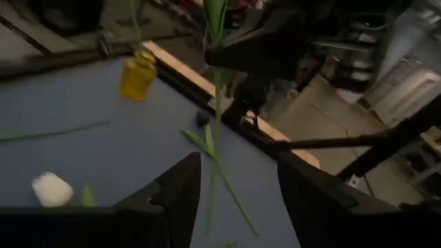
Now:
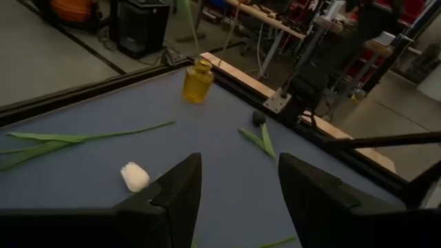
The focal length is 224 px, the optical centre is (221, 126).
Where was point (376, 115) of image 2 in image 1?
[306, 114]
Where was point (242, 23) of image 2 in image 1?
[190, 13]
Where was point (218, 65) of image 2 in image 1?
[162, 57]
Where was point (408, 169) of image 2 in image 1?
[327, 162]
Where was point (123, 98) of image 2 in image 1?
[41, 89]
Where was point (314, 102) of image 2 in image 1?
[256, 105]
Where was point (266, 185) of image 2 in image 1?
[208, 190]
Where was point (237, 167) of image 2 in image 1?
hidden
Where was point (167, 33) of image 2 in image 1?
[105, 12]
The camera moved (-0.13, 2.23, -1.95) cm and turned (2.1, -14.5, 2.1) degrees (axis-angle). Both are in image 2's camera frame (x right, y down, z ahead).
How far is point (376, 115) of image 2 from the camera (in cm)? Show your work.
Match in image 1: (306, 114)
Lens distortion: small
Without the rotation = (306, 114) rotated by (-2.1, 14.5, -2.1) degrees = (379, 116)
Parallax in x = 379 - 376 = 3 px, too small to triangulate
Depth ≈ 343.7 cm
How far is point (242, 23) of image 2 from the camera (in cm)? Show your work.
Match in image 1: (190, 13)
Lens distortion: small
Without the rotation = (190, 13) rotated by (-2.1, 14.5, -2.1) degrees = (243, 24)
Parallax in x = 243 - 242 = 1 px, too small to triangulate
Depth ≈ 359.1 cm
